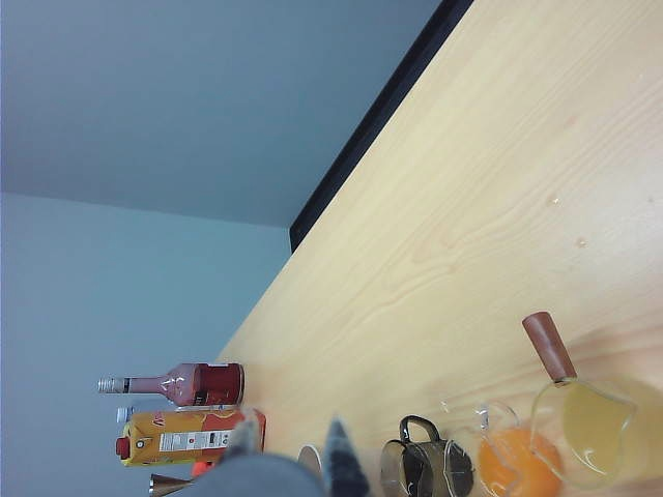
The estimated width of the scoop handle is 1.7 cm.
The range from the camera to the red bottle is 99.1 cm.
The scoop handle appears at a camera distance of 30.8 cm.
